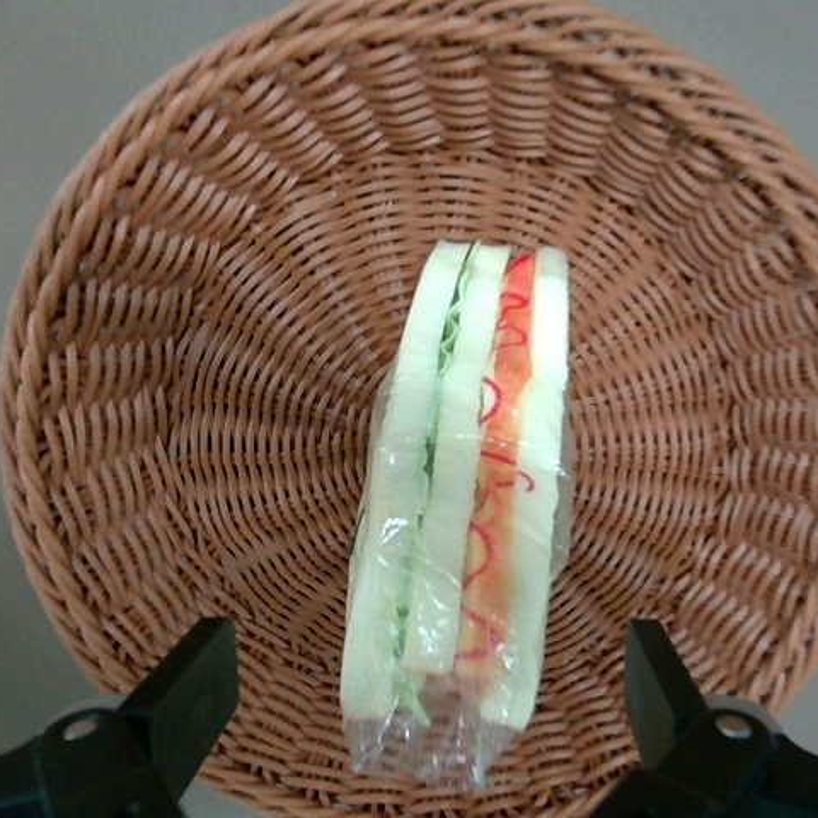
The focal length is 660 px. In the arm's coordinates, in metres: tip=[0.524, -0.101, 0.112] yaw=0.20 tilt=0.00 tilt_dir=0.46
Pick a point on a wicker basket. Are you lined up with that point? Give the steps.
Wicker basket: pixel (142, 392)
Where the gripper would land: (436, 629)
Gap right in the picture ≈ -0.115 m
Gap up in the picture ≈ 0.048 m
Picture right, in the arm's axes = (cos(yaw), sin(yaw)) = (cos(0.20), sin(0.20)) = (0.980, 0.199)
Picture up, in the arm's axes = (-sin(yaw), cos(yaw)) = (-0.199, 0.980)
Move = gap right × picture right + gap up × picture up = -0.115 × (0.980, 0.199) + 0.048 × (-0.199, 0.980) = (-0.122, 0.024) m
Goal = tip + move = (0.524, -0.101) + (-0.122, 0.024) = (0.402, -0.077) m
Length of the move = √((-0.122)² + 0.024²) = 0.124 m
Lined up (within 0.02 m)? 0.124 ≥ 0.02, so no
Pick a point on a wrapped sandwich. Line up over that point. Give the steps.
Wrapped sandwich: pixel (459, 512)
Where the gripper would land: (436, 629)
Gap right in the picture ≈ 0.007 m
Gap up in the picture ≈ 0.029 m
Picture right, in the arm's axes = (cos(yaw), sin(yaw)) = (cos(0.20), sin(0.20)) = (0.980, 0.199)
Picture up, in the arm's axes = (-sin(yaw), cos(yaw)) = (-0.199, 0.980)
Move = gap right × picture right + gap up × picture up = 0.007 × (0.980, 0.199) + 0.029 × (-0.199, 0.980) = (0.001, 0.030) m
Goal = tip + move = (0.524, -0.101) + (0.001, 0.030) = (0.525, -0.071) m
Length of the move = √(0.001² + 0.030²) = 0.030 m
Lined up before the move (within 0.02 m)? 0.030 ≥ 0.02, so no
